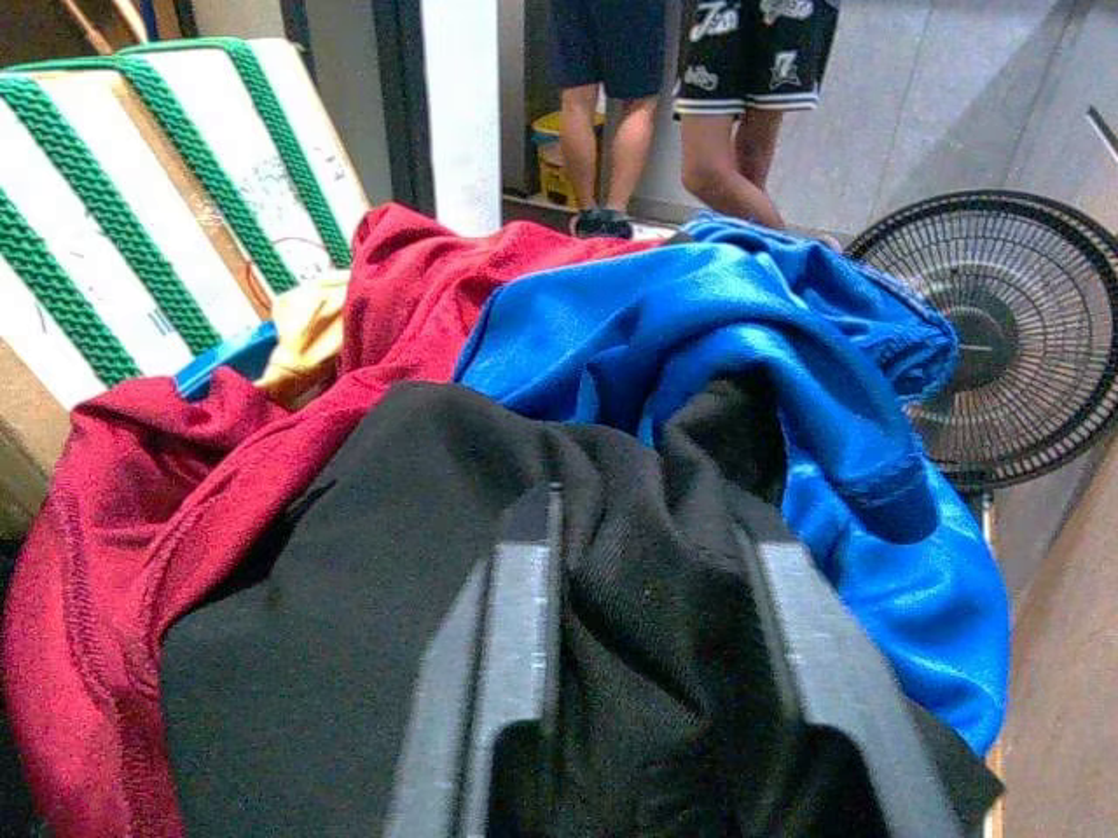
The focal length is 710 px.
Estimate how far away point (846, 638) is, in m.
0.074
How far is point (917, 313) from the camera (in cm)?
27.3
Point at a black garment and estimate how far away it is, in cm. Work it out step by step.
Location: (766, 35)
Opposite edges: (682, 57), (827, 57)
Span in pixels = 827 - 682 = 145 px
Actual span ≈ 26.0 cm
Distance from the camera = focal length · actual span / span in pixels = 710 · 26.0 / 145 = 127.3 cm
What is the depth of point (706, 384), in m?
0.128
